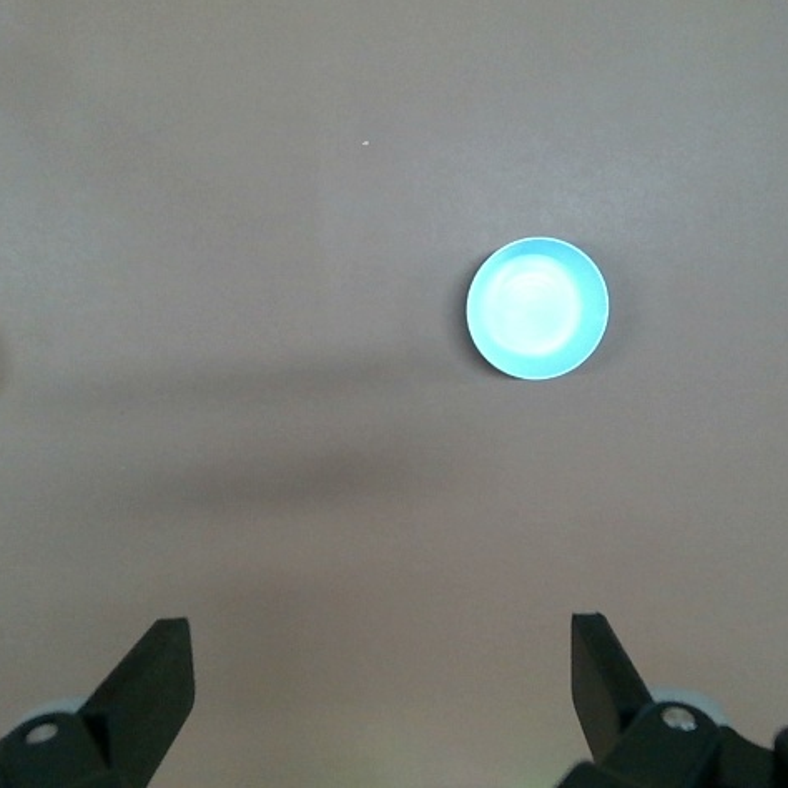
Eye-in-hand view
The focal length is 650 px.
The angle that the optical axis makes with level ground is 79°.
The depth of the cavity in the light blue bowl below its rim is 22 mm.
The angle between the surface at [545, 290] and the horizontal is 4°.
